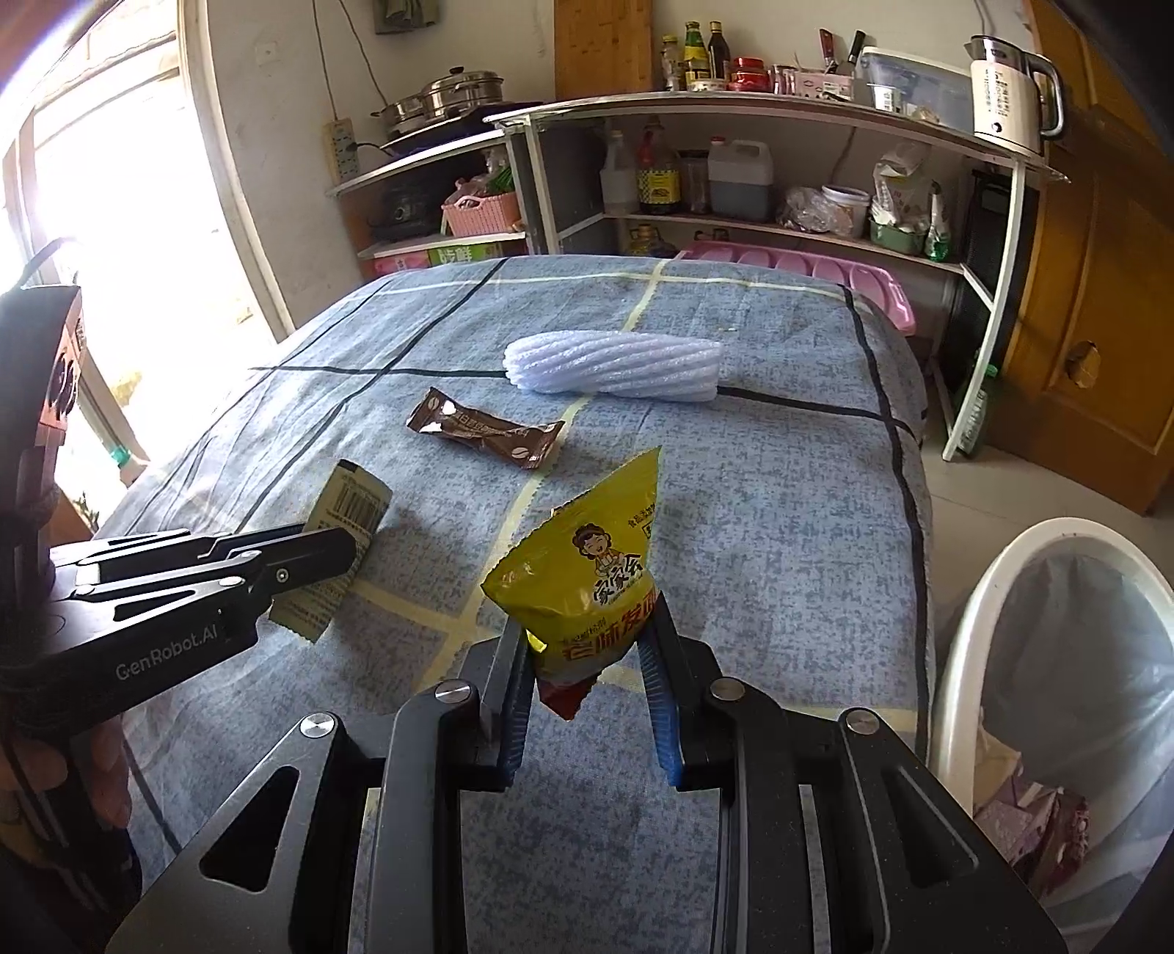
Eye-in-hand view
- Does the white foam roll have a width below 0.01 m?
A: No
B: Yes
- A
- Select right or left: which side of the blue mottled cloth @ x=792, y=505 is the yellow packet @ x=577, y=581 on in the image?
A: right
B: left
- B
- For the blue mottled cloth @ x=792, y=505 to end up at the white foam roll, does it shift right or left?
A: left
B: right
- A
